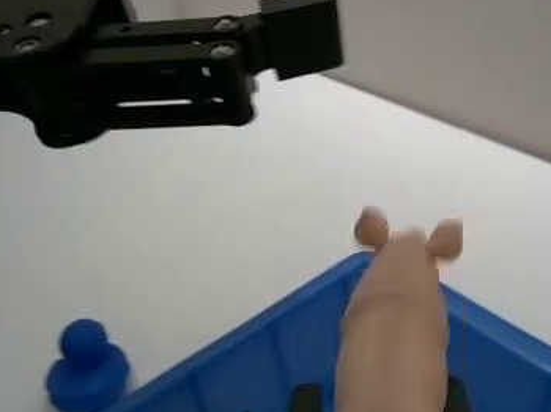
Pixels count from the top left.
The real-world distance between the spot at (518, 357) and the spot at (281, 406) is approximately 13.0 centimetres.
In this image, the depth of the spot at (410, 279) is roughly 16.2 centimetres.
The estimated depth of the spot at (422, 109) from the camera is 64.4 centimetres.
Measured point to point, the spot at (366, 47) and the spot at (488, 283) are 35.2 centimetres apart.
